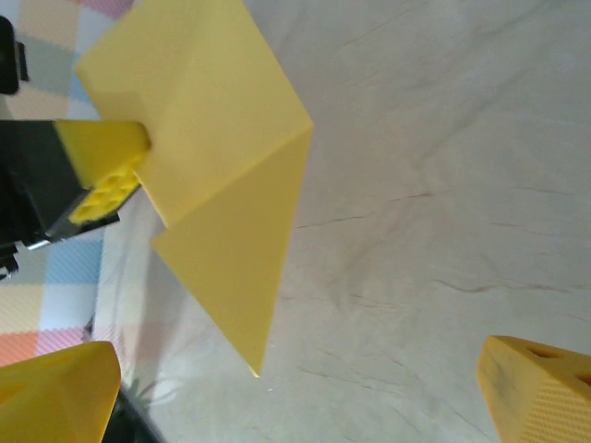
Query: Who's farther from the camera here, the spot at (543,363) or the spot at (142,138)?
Result: Looking at the spot at (543,363) and the spot at (142,138), the one further back is the spot at (142,138).
Query: Find the distance between the spot at (405,321) and the camera. Report lengths in millimetres.
Result: Seen from the camera, the spot at (405,321) lies at a depth of 194mm.
Query: The spot at (563,189) is how far from the camera? Report lengths in millimetres.
Result: The camera sees the spot at (563,189) at a depth of 147mm.
Query: Based on this photo, what's the distance between the spot at (543,363) and the spot at (33,378)? Report lengths in millimetres.
Result: Measured point to point, the spot at (543,363) and the spot at (33,378) are 103mm apart.
Query: Is it the case that the spot at (219,252) is closer to the camera than the spot at (33,378)?
Result: No.
Query: Measure how far the spot at (216,25) and the spot at (142,138) are from each other. Report lengths in millimetres.
Result: Straight-line distance, the spot at (216,25) to the spot at (142,138): 64mm.
